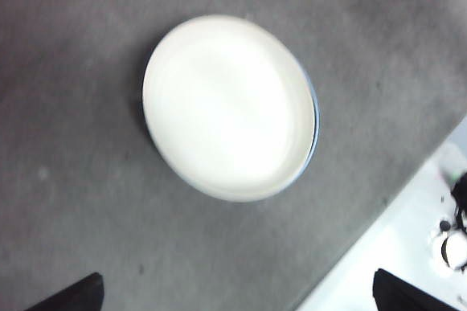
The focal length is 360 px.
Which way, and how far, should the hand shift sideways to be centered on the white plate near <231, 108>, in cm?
1.1 cm to the left
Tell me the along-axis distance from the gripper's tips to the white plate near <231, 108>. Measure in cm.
32.5 cm
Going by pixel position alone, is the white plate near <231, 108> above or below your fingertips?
above
